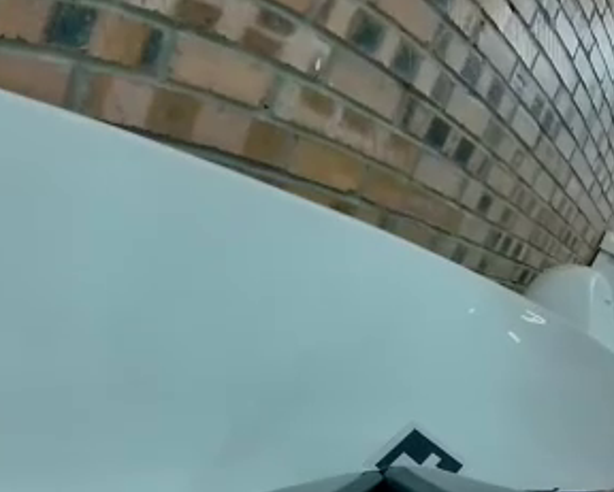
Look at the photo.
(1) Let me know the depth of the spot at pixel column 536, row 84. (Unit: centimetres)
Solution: About 51.3cm.
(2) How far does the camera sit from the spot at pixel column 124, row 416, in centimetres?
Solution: It's about 31.0cm away.
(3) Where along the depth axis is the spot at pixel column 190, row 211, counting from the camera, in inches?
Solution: Estimated at 12.6in.
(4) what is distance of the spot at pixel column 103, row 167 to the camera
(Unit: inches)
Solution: It's 11.0in away.
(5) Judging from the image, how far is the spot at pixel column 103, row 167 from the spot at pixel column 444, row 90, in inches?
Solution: Just about 17.9in.
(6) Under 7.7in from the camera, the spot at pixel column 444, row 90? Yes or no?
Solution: No.
